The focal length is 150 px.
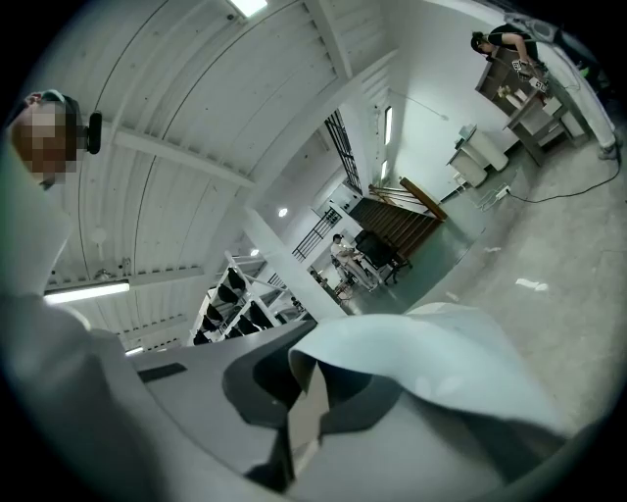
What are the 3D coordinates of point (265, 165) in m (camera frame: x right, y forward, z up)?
(-0.686, 1.796, 1.148)

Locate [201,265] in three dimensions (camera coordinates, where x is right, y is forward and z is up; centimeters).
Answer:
(-224.1, 246.0, -29.6)

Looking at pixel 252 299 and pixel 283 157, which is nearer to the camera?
pixel 252 299

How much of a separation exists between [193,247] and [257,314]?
1.827 m

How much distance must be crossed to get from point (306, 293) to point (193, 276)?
223.6 cm

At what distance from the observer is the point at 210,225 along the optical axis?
6.663 ft

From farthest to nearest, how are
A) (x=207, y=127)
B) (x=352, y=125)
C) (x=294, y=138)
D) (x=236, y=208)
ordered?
(x=352, y=125)
(x=236, y=208)
(x=294, y=138)
(x=207, y=127)

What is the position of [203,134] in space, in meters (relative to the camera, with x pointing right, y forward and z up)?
(-1.163, 1.072, 1.182)

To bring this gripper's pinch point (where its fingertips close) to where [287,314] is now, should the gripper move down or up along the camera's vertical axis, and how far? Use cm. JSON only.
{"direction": "down", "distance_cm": 61.8}

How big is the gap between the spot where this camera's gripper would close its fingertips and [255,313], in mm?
1327

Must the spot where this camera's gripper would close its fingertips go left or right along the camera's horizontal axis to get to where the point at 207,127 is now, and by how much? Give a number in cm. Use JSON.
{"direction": "left", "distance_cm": 110.3}

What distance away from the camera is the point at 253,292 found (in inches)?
50.30

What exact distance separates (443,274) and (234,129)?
2830 mm

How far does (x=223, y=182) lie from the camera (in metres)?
1.698

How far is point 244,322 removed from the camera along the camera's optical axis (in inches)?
50.47

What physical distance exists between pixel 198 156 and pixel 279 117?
1094 millimetres

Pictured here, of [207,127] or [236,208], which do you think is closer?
[207,127]

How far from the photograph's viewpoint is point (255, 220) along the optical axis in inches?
75.14

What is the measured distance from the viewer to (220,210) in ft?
6.502

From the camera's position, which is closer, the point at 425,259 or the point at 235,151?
the point at 235,151

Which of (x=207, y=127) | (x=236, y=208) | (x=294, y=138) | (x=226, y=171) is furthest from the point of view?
(x=236, y=208)

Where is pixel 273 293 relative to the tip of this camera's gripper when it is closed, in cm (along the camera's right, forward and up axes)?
(-50.6, 159.9, -47.0)

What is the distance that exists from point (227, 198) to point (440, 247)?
3257mm

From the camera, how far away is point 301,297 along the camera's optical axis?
62.98 inches

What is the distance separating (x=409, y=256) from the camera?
2.836 metres

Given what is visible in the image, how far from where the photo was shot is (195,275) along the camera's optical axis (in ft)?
7.501

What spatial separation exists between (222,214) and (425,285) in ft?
9.753
